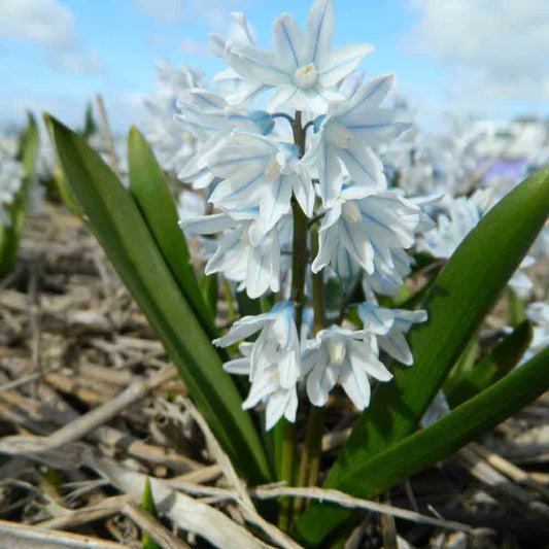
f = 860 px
Operator: Tell me the actual length of the green stem near (297, 302). Reply in plain English.
Robot: Physically, the green stem near (297, 302) is about 127 mm in length.
Operator: what depth is the dry stick near (354, 505) at
Reply in plain English.
Robot: The dry stick near (354, 505) is at a depth of 264 mm.
Operator: The length of the white petal near (329, 175) is what? Reply in plain English.
Robot: Along its longest axis, the white petal near (329, 175) measures 17 mm.
Operator: I need the length of the white flower near (354, 139). Reply in plain English.
Robot: The true length of the white flower near (354, 139), not its pixel size, is 39 mm.
Operator: how wide would u say the star-shaped flower near (342, 365) is
Reply in plain English.
Robot: The star-shaped flower near (342, 365) measures 26 mm across.
Operator: Edge to edge, how wide is the white petal near (329, 175)? Reply in plain English.
Robot: Measured across, the white petal near (329, 175) comes to 6 mm.
Operator: Longest side of the green leaf near (159, 298) — how long? Reply in plain English.
Robot: The actual length of the green leaf near (159, 298) is close to 135 mm.
Operator: What depth would a depth sensor at the camera report for the white petal near (329, 175)? Reply in plain English.
Robot: Measured from the camera, the white petal near (329, 175) is 231 mm away.
